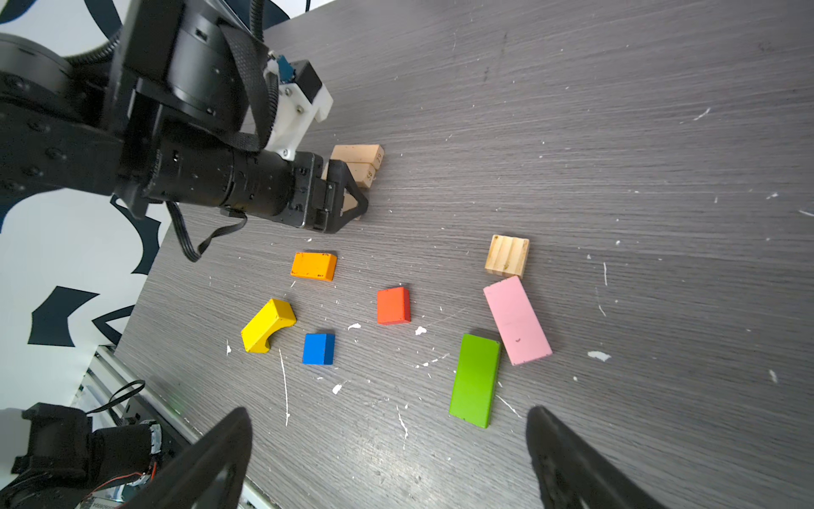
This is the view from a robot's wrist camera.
Query: In the picture, if the yellow block at 275,317 slid a little to the right, would the sideways gap between the yellow block at 275,317 and the green block at 473,391 widen?
Options: yes | no
Result: no
Query: Using pixel coordinates with the origin at the top-left corner, does the tan cube at 510,248 have a smaller x value than the yellow block at 275,317?
Options: yes | no
Result: no
Query: If the blue block at 318,352 stays put and the green block at 473,391 is nudged so they separate, which way is the green block at 473,391 nudged, right or left, as the camera sees it?
Options: right | left
Result: right
